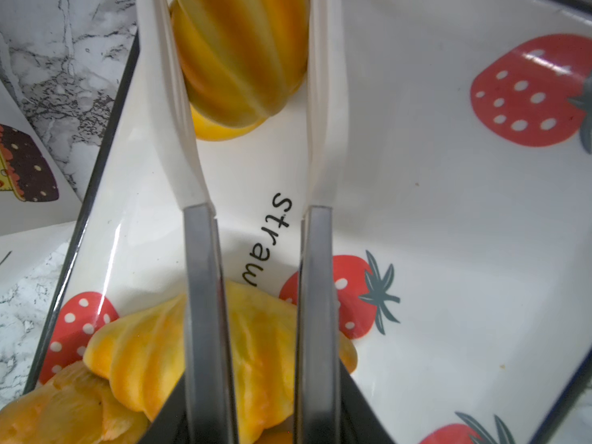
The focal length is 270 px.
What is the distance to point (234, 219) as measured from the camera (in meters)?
0.153

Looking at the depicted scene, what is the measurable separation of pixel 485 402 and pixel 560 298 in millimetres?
63

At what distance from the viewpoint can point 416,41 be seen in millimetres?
135

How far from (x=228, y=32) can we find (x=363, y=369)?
0.168 meters

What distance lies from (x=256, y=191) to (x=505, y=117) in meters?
0.128

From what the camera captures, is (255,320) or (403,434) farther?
(403,434)

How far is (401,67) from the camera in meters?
0.137

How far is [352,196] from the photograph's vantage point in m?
0.148

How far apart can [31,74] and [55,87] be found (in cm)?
1.9

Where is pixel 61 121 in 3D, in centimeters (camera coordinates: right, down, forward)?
(-15.0, -5.9, 15.5)

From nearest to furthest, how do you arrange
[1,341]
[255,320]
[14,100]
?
[255,320]
[14,100]
[1,341]

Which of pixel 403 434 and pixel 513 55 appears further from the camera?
pixel 403 434

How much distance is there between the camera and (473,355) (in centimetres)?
15.7

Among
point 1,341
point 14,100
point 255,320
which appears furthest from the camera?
point 1,341

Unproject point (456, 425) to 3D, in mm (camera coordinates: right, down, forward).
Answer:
(87, 103, 162)

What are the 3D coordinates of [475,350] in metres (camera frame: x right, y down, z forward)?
(0.094, 0.063, 0.156)

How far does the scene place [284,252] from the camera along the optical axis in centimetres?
15.4

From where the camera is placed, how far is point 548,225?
145 millimetres

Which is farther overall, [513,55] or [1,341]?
[1,341]

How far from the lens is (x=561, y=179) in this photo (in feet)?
0.463

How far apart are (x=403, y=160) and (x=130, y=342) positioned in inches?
6.52

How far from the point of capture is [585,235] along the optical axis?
144mm

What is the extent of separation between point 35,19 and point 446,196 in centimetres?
26.1
